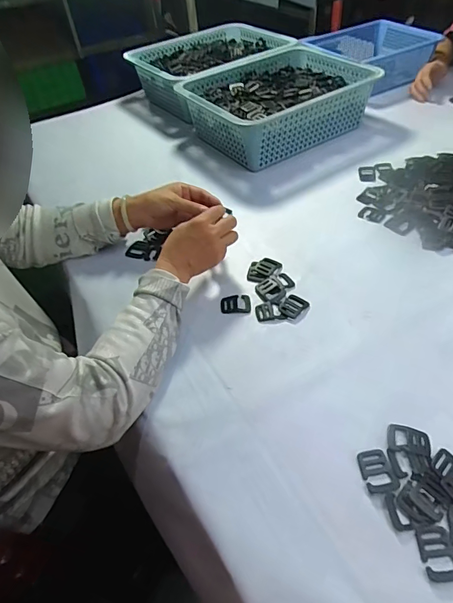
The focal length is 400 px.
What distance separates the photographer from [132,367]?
45.5 centimetres

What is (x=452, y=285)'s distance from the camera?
58.3 cm

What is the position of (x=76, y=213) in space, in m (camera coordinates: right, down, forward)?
(-0.244, -0.144, 0.663)

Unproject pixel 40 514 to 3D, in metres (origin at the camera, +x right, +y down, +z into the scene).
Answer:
(-0.263, 0.302, 0.570)

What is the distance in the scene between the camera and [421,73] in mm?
975

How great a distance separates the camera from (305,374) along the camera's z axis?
50.8 cm

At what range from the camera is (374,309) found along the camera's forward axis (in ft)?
1.873

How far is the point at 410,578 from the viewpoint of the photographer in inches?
13.60

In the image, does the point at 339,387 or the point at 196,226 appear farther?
the point at 196,226

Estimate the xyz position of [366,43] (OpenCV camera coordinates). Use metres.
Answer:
(0.412, -0.761, 1.172)

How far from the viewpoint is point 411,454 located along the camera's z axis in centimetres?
41.7

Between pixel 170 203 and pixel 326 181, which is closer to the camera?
pixel 170 203

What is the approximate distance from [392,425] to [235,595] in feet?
0.769

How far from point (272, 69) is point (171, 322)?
78.4cm

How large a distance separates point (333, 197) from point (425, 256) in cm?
21.5

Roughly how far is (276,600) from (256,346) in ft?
0.912

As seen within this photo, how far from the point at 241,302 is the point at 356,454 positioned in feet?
0.855

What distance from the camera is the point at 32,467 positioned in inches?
21.92

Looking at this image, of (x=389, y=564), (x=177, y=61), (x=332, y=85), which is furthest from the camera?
(x=177, y=61)

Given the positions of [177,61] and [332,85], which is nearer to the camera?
[332,85]

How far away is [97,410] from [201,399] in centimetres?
12.4

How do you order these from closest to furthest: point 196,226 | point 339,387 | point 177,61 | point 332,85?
point 339,387 < point 196,226 < point 332,85 < point 177,61

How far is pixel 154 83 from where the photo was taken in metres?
1.020
